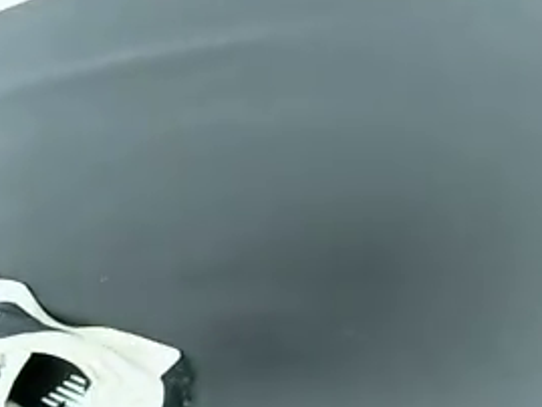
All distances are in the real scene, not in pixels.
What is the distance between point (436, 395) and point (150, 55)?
0.373 m

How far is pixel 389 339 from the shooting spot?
0.285 m

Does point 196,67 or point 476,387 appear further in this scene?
point 196,67

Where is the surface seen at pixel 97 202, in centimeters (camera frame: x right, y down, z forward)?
(-14.2, -0.5, 33.3)

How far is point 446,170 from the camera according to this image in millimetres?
318

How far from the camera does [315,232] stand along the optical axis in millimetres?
311

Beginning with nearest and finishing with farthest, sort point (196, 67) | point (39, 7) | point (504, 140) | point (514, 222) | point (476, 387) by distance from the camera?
point (476, 387)
point (514, 222)
point (504, 140)
point (196, 67)
point (39, 7)

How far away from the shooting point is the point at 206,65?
14.16 inches

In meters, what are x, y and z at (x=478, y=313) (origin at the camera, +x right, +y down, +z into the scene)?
(0.157, 0.075, 0.285)

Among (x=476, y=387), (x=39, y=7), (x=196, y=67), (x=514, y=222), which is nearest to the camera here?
(x=476, y=387)

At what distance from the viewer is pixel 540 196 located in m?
0.306

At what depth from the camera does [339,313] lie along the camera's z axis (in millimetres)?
293

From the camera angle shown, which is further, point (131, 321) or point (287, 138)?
point (287, 138)

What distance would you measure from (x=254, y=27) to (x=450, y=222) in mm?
236

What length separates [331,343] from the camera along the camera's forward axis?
0.944 ft

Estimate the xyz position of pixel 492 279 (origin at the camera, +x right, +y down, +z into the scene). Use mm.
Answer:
(170, 50, 291)

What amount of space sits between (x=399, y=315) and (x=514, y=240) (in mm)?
115

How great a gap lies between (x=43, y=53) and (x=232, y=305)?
33.2cm

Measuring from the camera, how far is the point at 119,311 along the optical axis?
30.6cm

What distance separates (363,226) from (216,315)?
0.126 meters

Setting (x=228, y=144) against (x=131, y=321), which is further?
(x=228, y=144)

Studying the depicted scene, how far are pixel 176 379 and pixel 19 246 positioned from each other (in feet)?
0.619

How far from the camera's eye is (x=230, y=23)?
37.2 centimetres
